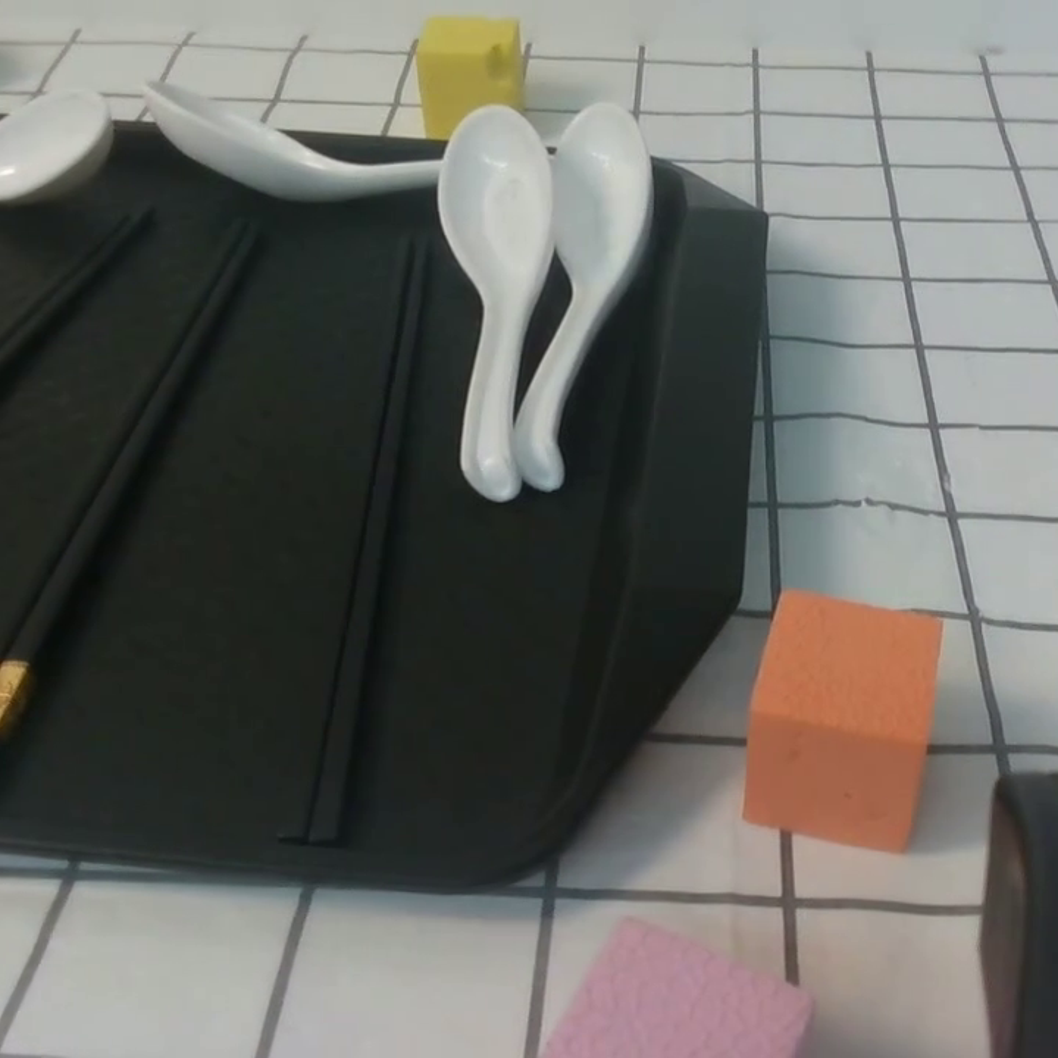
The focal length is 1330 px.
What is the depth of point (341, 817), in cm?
28.9
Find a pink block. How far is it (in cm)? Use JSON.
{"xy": [672, 1001], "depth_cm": 22.7}
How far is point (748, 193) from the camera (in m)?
0.506
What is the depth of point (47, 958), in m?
0.270
